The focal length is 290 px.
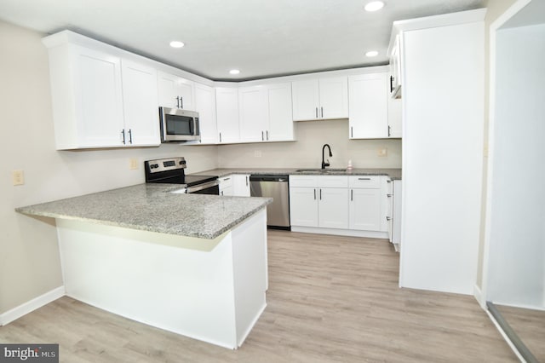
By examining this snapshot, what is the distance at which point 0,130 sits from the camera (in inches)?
87.3

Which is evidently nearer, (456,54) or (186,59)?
(456,54)

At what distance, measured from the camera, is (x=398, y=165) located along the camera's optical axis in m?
4.29

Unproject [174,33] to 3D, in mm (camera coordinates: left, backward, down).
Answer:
(899, -2670, -1350)

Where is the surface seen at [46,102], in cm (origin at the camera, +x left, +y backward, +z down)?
(195, -251, -68)

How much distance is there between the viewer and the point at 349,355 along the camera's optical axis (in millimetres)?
1802

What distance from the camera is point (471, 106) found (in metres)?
2.29

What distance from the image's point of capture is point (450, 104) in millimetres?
2332

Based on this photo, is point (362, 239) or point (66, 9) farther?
point (362, 239)

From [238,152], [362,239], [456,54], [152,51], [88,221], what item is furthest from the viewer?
[238,152]

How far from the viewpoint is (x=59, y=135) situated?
2559 millimetres

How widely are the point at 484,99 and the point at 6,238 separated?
386 centimetres

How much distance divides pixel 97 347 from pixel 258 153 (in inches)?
142

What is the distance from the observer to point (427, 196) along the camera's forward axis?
246 centimetres

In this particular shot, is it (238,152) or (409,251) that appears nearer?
(409,251)

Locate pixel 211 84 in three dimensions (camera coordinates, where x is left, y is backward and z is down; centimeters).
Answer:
(92, -443, -147)

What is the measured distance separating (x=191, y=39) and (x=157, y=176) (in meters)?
1.68

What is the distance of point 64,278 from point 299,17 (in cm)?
310

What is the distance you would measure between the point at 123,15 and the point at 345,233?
3.54 m

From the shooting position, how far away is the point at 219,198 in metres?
2.36

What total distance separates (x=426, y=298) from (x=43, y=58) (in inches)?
150

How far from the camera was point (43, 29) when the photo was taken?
2.44 m

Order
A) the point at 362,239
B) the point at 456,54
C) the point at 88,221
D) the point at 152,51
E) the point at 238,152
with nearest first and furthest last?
the point at 88,221, the point at 456,54, the point at 152,51, the point at 362,239, the point at 238,152
